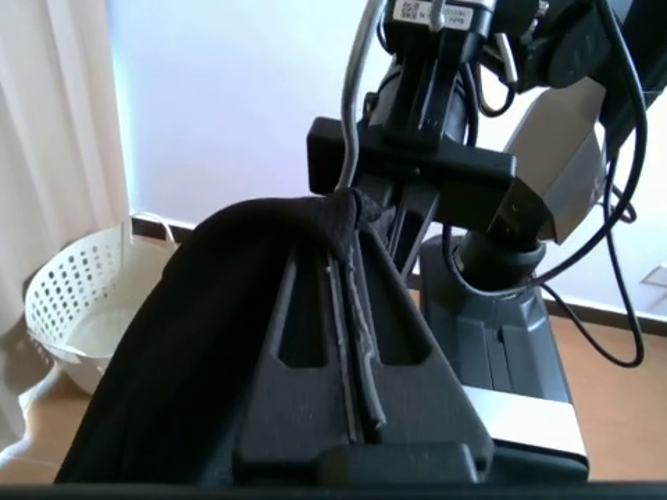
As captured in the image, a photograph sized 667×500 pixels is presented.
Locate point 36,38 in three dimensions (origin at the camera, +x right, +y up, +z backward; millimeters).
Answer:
(-531, 380, -766)

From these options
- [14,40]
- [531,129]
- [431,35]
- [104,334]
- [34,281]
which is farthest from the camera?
[104,334]

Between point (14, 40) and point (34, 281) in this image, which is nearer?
point (14, 40)

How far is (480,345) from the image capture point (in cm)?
50.7

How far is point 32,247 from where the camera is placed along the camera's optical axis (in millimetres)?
966

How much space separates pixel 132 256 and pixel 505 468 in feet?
3.98

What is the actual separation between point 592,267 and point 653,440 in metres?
0.59

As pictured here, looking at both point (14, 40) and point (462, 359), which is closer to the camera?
point (462, 359)

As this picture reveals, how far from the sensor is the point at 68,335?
4.094 ft

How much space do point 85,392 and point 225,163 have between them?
31.88 inches

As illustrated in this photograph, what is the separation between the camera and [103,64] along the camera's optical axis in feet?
3.25

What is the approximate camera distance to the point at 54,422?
3.886 ft

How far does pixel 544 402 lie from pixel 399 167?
323mm

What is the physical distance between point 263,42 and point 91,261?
787 mm

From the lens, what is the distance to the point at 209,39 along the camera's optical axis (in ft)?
3.85

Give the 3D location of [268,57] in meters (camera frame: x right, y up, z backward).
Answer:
(-0.174, 0.515, -1.195)

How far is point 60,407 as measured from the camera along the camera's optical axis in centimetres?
121.4

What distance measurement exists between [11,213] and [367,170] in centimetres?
86.2

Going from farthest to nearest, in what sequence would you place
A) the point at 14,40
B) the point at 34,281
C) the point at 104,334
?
1. the point at 104,334
2. the point at 34,281
3. the point at 14,40

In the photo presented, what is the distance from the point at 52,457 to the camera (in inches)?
44.39

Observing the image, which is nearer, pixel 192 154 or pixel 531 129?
pixel 531 129

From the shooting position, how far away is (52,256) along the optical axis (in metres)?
1.08

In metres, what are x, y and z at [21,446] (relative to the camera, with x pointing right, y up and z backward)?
(-0.825, -0.522, -1.126)
